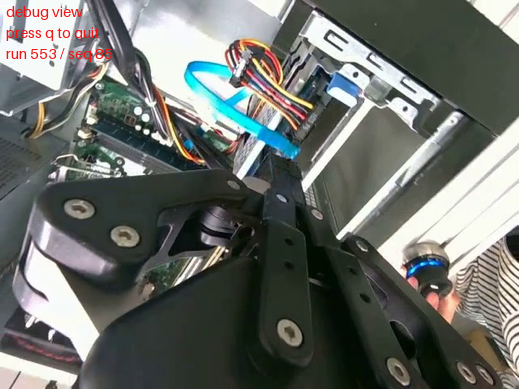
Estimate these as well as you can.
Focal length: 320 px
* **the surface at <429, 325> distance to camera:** 9.1 cm
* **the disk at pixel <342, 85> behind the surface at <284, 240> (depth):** 8.2 cm
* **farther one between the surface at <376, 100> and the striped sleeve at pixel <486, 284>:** The striped sleeve at pixel <486, 284>
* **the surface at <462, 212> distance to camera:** 41.4 cm
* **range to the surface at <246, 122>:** 19.3 cm
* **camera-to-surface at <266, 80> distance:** 18.0 cm
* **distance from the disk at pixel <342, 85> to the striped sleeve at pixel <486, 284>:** 73.5 cm
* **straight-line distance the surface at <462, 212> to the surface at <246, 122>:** 35.8 cm
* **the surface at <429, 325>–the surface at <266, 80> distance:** 14.2 cm
